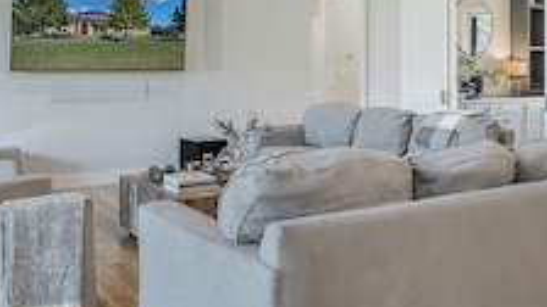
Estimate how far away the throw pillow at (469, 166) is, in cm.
227.1
